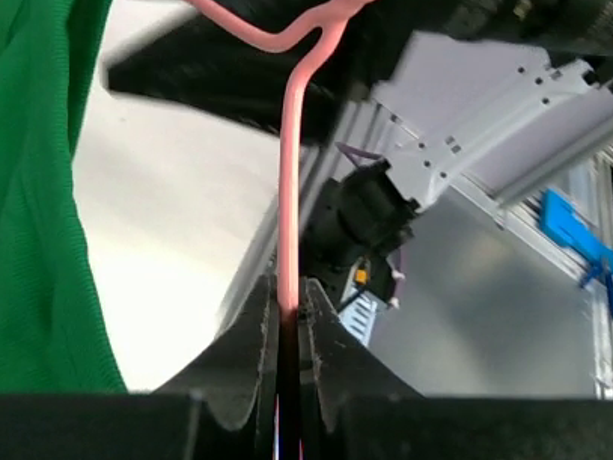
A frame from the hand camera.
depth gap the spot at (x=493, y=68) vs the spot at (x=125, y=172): 8.4 in
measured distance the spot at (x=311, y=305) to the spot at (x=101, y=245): 18.4 in
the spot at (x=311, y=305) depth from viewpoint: 4.5 in
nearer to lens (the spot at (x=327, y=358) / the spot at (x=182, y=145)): The spot at (x=327, y=358)
